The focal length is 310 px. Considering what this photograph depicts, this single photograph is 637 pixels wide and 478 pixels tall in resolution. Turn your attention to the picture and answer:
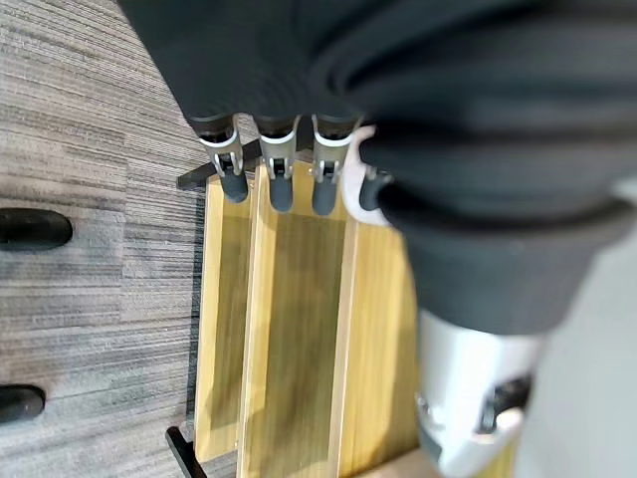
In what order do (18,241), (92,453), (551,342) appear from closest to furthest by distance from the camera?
(551,342) < (18,241) < (92,453)

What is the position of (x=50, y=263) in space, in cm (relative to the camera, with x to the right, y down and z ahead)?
(-44.7, 0.9, 50.4)

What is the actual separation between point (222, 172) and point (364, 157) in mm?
111

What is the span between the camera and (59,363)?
521 mm

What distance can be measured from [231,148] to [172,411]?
0.68 meters

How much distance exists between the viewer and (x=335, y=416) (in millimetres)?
278

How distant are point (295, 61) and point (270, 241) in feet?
1.26

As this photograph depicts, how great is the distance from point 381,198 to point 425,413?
66 mm

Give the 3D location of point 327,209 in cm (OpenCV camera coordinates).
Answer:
(0.1, -2.8, 18.1)

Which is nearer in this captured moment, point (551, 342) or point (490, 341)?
point (490, 341)

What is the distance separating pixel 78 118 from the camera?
508mm

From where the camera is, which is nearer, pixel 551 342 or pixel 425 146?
pixel 425 146

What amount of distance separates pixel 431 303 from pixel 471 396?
0.096 feet

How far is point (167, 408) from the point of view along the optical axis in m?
0.64

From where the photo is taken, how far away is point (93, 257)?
0.54 m

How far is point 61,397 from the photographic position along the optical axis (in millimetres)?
527

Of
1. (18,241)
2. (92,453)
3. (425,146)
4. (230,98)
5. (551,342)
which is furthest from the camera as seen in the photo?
(92,453)

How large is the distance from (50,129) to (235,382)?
20.98 inches

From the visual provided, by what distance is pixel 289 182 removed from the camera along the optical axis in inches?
7.00

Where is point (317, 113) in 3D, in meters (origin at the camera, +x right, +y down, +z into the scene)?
(-0.002, -0.040, 0.085)

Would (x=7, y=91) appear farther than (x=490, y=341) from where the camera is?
Yes

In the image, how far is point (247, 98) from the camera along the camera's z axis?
7.9 cm

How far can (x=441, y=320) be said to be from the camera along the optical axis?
0.246 feet
